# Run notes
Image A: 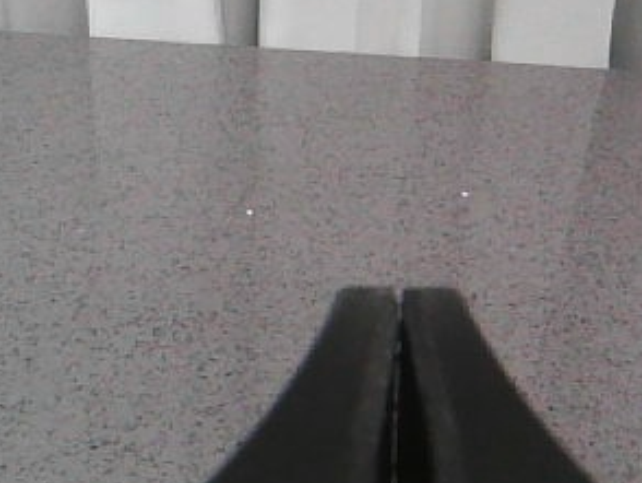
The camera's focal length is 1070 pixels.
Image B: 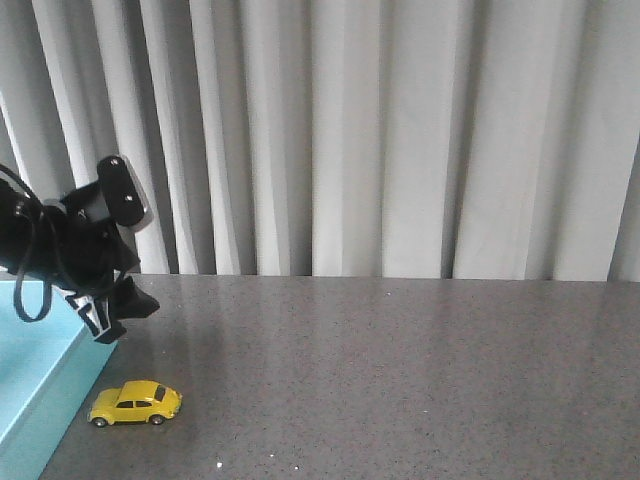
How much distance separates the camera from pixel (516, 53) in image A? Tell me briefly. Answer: Somewhere near 31.7 in.
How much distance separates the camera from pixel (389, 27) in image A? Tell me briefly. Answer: Maybe 31.7 in.
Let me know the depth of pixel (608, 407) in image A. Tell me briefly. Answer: Roughly 19.4 in from the viewpoint.
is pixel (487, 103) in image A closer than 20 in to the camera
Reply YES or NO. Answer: NO
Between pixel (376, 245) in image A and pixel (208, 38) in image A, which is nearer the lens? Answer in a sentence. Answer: That would be pixel (376, 245) in image A.
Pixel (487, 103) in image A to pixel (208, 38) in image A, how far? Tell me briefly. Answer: Best guess: 9.3 in.
